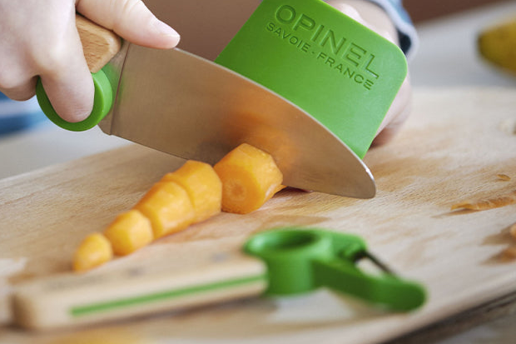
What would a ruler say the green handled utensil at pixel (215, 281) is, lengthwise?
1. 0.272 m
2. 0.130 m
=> 2
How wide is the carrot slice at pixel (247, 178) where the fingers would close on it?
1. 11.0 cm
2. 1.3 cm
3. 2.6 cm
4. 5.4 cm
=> 3
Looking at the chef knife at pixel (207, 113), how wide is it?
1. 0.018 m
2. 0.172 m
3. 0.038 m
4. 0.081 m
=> 3
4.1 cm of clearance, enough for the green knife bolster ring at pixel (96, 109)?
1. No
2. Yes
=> 2
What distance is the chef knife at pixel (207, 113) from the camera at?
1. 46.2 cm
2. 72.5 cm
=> 1
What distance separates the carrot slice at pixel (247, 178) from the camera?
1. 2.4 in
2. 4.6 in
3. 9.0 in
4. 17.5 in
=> 4
